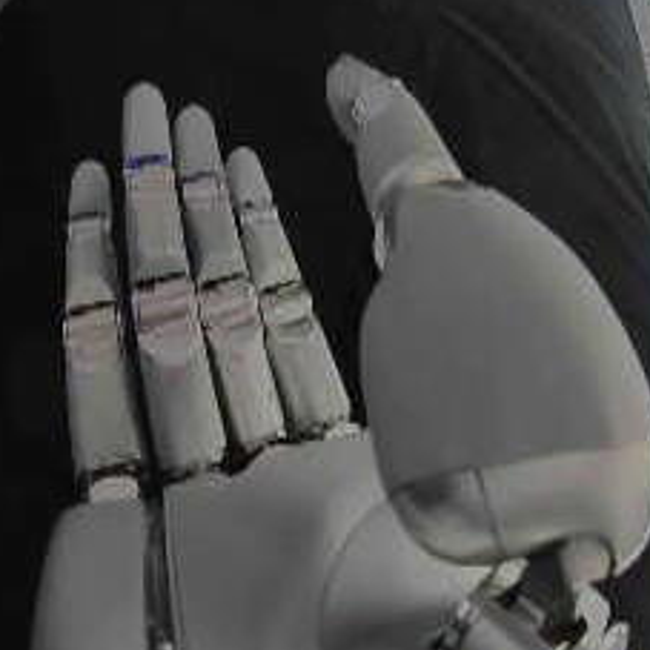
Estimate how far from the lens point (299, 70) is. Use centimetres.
It's 65.1 cm away.
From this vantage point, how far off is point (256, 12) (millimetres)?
About 633 mm from the camera.
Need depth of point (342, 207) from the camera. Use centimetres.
Approximately 64.6 cm.
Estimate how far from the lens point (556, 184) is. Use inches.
Around 34.6 in.
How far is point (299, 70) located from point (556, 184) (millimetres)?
Just about 720 mm.
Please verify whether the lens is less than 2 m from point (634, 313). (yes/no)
Yes.
